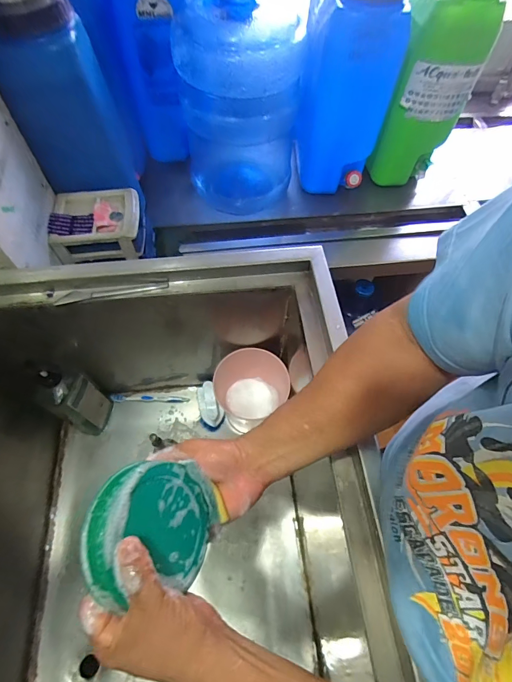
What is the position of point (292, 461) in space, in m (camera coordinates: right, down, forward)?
(0.037, 0.124, 0.366)

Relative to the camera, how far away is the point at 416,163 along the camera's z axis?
0.943 m

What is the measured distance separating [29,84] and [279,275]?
1.699 ft

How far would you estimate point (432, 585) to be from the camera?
0.940 feet

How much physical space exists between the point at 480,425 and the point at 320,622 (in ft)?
2.129

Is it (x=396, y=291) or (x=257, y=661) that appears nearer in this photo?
(x=257, y=661)

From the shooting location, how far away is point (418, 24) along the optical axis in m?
0.691

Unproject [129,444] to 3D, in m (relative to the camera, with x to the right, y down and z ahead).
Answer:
(-0.294, 0.239, 0.827)

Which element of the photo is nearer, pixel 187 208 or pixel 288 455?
pixel 288 455

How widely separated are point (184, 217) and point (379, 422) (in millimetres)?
849

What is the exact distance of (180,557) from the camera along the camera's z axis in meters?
0.327

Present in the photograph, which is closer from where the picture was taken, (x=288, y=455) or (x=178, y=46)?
(x=288, y=455)

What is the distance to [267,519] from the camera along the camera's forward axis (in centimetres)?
75.5

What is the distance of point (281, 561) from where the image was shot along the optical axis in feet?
2.386

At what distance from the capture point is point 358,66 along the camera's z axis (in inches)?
29.55

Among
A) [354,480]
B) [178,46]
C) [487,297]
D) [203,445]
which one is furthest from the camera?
[178,46]

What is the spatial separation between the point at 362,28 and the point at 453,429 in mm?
793

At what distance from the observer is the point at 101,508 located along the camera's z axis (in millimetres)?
291

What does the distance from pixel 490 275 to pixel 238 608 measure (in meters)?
0.726

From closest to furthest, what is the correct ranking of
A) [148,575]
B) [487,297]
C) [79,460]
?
[487,297] → [148,575] → [79,460]

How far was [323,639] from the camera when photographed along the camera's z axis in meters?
0.646

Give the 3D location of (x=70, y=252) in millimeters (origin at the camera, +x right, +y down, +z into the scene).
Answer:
(-367, -174, 705)

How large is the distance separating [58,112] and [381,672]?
90.5 centimetres
